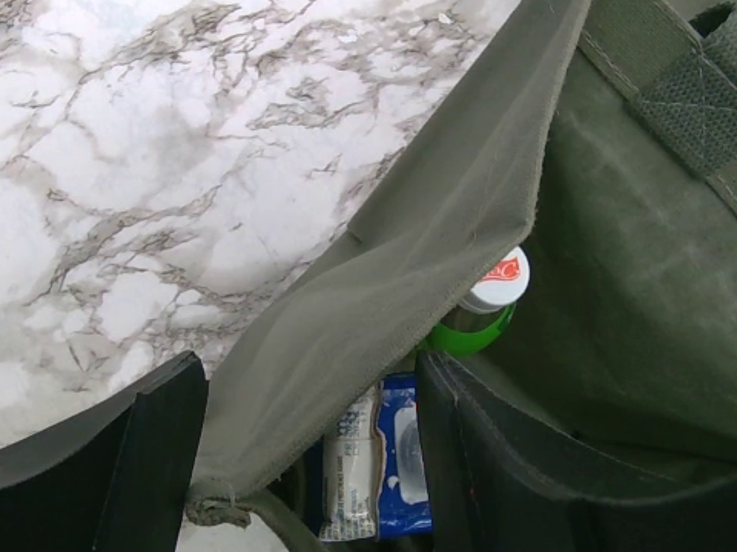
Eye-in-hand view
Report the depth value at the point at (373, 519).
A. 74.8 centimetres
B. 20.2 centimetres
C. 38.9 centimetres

B.

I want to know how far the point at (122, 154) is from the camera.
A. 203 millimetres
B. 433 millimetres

B.

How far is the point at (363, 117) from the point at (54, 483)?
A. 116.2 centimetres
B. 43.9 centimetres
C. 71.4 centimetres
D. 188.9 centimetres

B.

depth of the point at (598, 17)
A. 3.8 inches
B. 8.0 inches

B.

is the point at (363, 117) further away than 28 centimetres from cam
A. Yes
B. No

A.

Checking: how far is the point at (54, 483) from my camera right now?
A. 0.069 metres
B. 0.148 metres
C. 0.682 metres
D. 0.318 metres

A.

